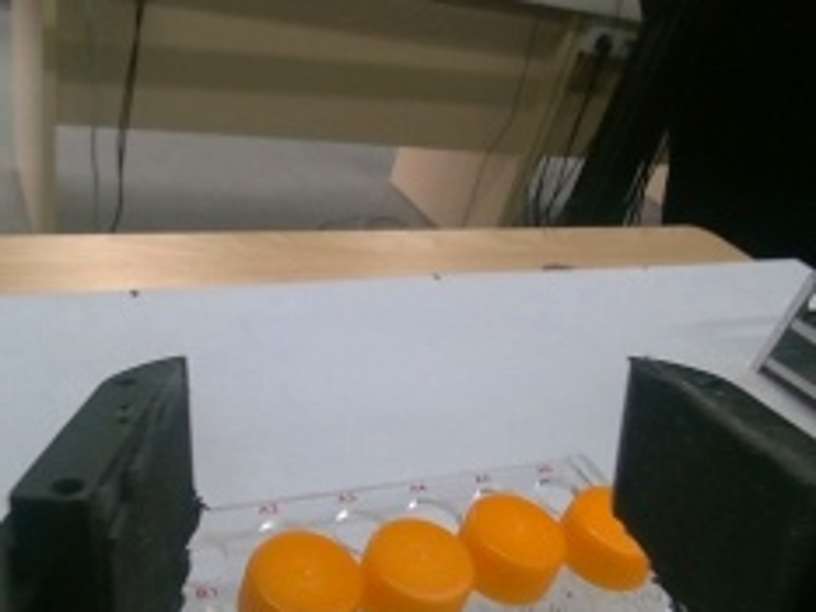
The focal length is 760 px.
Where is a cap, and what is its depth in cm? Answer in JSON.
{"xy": [299, 585], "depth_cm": 13.1}
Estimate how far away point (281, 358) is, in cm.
39.3
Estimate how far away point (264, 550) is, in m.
0.134
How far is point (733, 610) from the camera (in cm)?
8.4
